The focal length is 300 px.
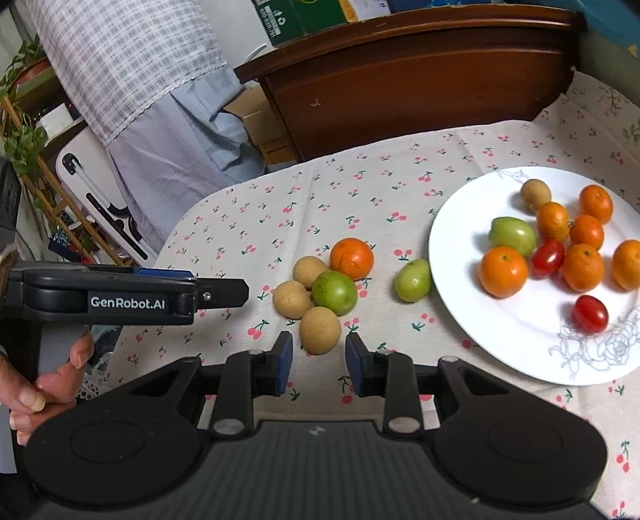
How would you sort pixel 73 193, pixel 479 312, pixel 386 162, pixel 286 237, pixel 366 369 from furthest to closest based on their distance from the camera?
pixel 73 193 → pixel 386 162 → pixel 286 237 → pixel 479 312 → pixel 366 369

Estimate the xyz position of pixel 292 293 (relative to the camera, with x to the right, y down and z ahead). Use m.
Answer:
(-0.017, 0.017, 0.215)

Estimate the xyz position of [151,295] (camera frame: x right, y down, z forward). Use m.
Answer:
(-0.075, 0.012, 0.121)

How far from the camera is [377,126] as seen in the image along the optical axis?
386 millimetres

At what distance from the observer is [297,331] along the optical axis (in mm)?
215

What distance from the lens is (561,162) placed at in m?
0.23

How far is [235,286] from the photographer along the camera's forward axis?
7.30 inches

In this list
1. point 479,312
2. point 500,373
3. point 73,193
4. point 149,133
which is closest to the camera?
point 500,373

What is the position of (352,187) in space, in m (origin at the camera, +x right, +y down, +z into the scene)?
(0.039, -0.089, 0.315)

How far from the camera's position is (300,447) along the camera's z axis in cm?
5.1

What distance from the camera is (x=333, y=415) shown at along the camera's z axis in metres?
0.16

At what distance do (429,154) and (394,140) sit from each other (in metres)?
0.06

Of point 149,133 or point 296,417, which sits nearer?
point 296,417

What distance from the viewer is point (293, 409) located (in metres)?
0.17

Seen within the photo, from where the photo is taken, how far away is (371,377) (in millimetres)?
95

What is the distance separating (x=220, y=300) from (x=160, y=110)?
544 millimetres

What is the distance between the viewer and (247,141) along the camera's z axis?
1.996 feet

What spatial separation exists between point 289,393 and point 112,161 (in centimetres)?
71.4

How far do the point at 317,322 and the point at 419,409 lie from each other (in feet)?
0.41

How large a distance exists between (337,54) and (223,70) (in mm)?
417

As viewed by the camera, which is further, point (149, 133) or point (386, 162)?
point (149, 133)

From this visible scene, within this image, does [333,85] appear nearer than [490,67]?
No
